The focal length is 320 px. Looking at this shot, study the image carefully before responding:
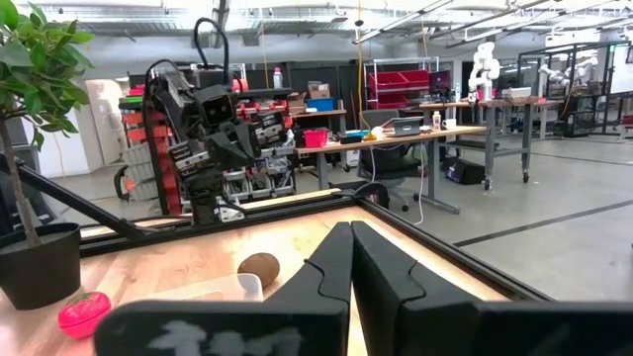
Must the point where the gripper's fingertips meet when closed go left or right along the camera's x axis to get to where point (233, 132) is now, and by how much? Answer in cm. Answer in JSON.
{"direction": "left", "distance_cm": 13.9}

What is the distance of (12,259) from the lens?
0.433m

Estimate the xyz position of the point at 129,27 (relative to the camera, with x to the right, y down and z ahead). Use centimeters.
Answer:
(-265.1, -212.6, 443.8)

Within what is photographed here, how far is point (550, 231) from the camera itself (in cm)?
238.9

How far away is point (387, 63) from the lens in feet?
15.894

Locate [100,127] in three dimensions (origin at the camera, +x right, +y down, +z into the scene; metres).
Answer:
(-3.202, -0.761, 4.659)

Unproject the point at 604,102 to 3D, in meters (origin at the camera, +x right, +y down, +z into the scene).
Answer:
(4.536, -1.210, 5.010)

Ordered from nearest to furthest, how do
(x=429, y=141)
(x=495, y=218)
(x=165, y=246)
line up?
(x=165, y=246) → (x=495, y=218) → (x=429, y=141)

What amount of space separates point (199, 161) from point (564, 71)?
626.6cm

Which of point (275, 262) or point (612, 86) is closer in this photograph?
point (275, 262)

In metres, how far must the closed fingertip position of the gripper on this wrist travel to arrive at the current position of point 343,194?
0.730

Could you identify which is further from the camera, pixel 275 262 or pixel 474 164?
pixel 474 164

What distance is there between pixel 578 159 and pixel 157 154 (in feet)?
17.073

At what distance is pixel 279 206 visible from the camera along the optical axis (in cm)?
79.7

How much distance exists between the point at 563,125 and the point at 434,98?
2.969 meters

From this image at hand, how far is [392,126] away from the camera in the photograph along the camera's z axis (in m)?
2.689

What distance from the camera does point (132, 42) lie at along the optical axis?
4.538 m

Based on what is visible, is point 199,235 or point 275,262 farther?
point 199,235

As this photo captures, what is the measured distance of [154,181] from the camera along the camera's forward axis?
8.575 ft

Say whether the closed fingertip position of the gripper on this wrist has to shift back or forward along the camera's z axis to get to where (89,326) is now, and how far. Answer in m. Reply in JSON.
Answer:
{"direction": "forward", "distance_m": 0.279}

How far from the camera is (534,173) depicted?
393.8cm

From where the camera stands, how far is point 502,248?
2.214 m

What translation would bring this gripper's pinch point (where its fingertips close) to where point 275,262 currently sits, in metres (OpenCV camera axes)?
(-0.075, 0.108, 0.372)

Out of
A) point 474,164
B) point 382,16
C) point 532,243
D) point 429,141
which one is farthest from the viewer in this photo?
point 382,16

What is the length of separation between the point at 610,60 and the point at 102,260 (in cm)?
664.7

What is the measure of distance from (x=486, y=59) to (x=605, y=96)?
312.5cm

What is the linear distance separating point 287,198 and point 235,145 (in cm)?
41.5
